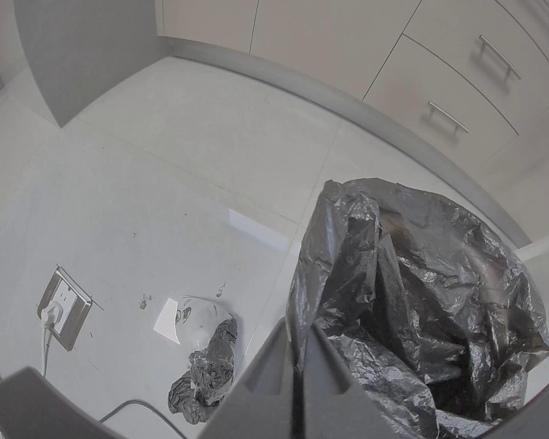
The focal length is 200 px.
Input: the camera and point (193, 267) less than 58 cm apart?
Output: Yes.
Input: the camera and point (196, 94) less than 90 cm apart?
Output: Yes.
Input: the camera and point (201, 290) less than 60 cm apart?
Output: Yes.
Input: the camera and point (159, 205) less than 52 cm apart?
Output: Yes.
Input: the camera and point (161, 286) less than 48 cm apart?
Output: Yes.
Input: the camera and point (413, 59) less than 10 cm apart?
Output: No.
